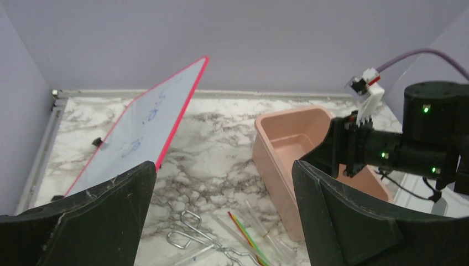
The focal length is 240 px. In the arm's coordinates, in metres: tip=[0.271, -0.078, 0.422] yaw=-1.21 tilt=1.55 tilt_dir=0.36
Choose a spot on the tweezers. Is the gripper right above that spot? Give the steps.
Tweezers: at (191, 237)
Going straight down, the gripper lands: below the image
Offset right in the image ~ -0.009 m
Offset up in the image ~ 0.072 m
Image right, in the arm's axes = (cos(yaw), sin(yaw)) = (cos(-1.21), sin(-1.21)) = (0.353, -0.936)
Image up, in the arm's axes = (-sin(yaw), cos(yaw)) = (0.936, 0.353)
Move = offset right * image right + offset up * image up = -0.009 * (0.353, -0.936) + 0.072 * (0.936, 0.353) = (0.064, 0.034) m
Goal = tip + move = (0.271, -0.078) + (0.064, 0.034) = (0.335, -0.044) m
Distance to move = sqrt(0.064**2 + 0.034**2) = 0.072 m
Lined up (within 0.02 m)? 0.072 >= 0.02, so no
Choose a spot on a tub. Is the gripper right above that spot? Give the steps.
Tub: at (276, 160)
Going straight down, the gripper lands: below the image
Offset right in the image ~ 0.145 m
Offset up in the image ~ 0.190 m
Image right, in the arm's axes = (cos(yaw), sin(yaw)) = (cos(-1.21), sin(-1.21)) = (0.353, -0.936)
Image up, in the arm's axes = (-sin(yaw), cos(yaw)) = (0.936, 0.353)
Move = offset right * image right + offset up * image up = 0.145 * (0.353, -0.936) + 0.190 * (0.936, 0.353) = (0.229, -0.069) m
Goal = tip + move = (0.271, -0.078) + (0.229, -0.069) = (0.500, -0.147) m
Distance to move = sqrt(0.229**2 + (-0.069)**2) = 0.239 m
Lined up (within 0.02 m)? 0.239 >= 0.02, so no
